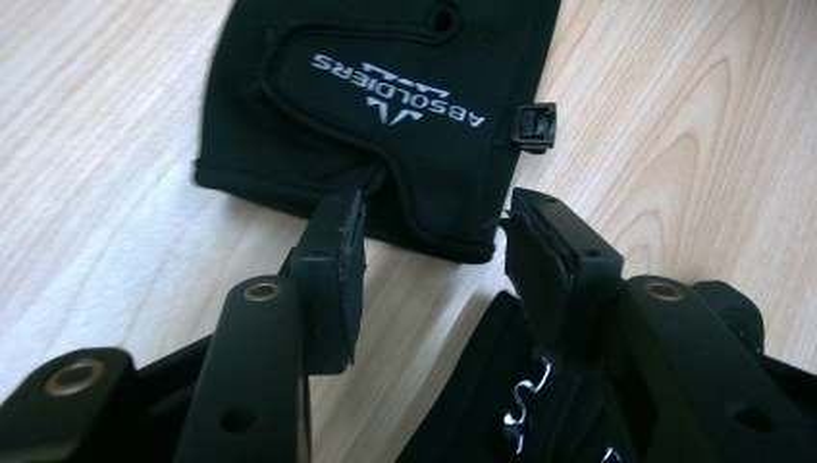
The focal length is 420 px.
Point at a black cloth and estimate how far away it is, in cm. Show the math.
Pixel: (367, 91)
Edges: (218, 52), (509, 132)
Size in pixels = √((509 - 218)² + (132 - 52)²) = 302 px
Real size ≈ 9.6 cm
Distance from the camera = focal length × real size / size in pixels = 420 × 9.6 / 302 = 13.4 cm
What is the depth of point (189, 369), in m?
0.07
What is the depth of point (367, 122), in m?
0.13
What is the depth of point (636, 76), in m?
0.16
